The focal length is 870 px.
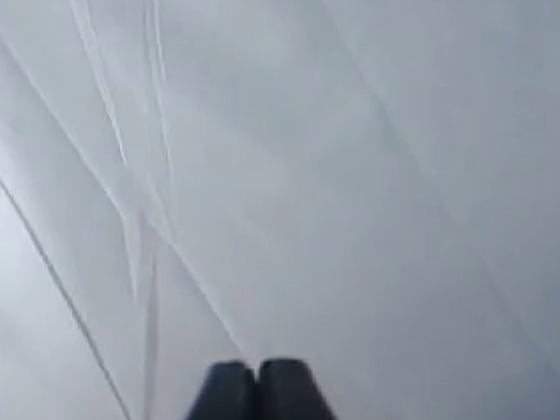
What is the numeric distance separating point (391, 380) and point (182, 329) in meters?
0.221

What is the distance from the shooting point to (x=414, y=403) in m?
0.844

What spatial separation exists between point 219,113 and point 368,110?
0.484 feet

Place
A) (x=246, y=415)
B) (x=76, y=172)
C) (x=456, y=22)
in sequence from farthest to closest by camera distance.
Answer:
(x=76, y=172), (x=456, y=22), (x=246, y=415)

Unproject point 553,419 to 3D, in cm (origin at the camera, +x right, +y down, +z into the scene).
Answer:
(25.0, 19.1, 81.1)

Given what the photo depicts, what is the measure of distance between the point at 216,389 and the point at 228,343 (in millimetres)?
800

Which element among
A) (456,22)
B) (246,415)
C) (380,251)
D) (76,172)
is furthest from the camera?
(76,172)

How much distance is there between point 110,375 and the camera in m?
0.947

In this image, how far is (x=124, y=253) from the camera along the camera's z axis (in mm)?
912

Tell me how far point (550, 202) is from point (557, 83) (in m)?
0.104

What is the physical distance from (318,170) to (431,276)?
0.476 feet

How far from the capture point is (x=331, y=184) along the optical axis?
830 millimetres

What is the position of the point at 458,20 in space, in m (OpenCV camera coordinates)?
(0.157, -0.167, 0.769)

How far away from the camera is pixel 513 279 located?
798mm

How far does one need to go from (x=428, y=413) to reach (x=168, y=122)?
14.96 inches

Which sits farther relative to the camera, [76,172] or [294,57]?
[76,172]

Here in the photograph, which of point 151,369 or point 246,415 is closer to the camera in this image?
point 246,415

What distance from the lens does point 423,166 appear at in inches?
31.52

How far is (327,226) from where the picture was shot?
2.750 ft

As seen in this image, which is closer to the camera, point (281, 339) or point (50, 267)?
point (281, 339)

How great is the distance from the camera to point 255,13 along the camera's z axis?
2.681ft

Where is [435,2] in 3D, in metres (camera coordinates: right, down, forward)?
(0.137, -0.184, 0.771)

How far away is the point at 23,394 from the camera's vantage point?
3.244 feet
